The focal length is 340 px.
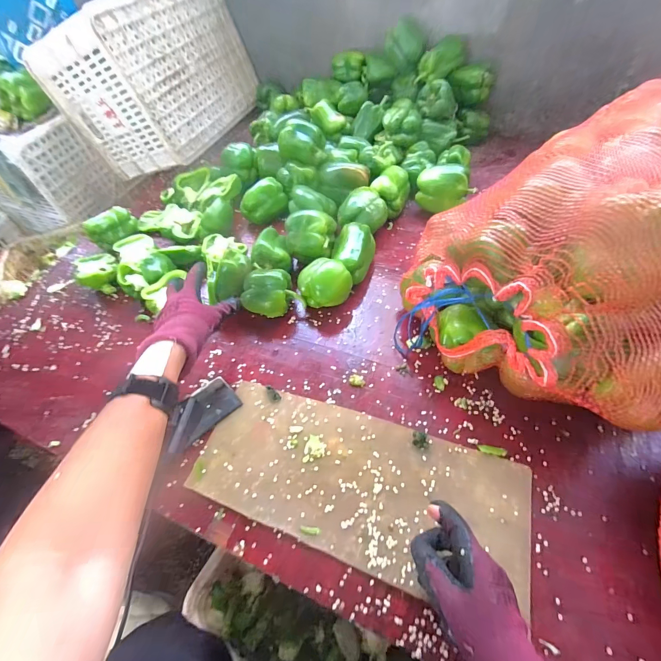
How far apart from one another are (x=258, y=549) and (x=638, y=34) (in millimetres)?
1205

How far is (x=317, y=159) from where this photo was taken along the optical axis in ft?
2.465

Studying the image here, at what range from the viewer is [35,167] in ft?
2.680

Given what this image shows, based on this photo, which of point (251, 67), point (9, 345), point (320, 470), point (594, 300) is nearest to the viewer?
point (594, 300)

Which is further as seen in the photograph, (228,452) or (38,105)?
(38,105)

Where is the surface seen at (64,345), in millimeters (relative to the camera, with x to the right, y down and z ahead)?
(-480, 27, 616)

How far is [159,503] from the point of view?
1.494ft

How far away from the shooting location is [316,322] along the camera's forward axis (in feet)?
2.033

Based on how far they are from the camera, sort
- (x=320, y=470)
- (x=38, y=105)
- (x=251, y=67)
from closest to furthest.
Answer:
(x=320, y=470)
(x=38, y=105)
(x=251, y=67)

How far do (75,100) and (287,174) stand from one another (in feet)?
1.806

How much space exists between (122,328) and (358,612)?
1.900ft

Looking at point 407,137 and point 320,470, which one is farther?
point 407,137

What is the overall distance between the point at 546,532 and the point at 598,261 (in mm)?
317

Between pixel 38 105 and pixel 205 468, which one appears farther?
pixel 38 105

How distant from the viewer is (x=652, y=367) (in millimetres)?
343

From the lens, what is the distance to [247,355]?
1.942 ft

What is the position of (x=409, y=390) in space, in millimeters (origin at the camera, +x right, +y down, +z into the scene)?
(123, 93, 531)

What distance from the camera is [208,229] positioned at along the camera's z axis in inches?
27.89

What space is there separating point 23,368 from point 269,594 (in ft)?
1.819

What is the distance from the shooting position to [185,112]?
870 millimetres

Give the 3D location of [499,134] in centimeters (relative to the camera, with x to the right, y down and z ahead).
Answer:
(46.8, -54.3, 94.6)

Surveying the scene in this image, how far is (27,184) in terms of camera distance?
0.823 metres

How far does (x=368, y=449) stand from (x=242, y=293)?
33.2cm
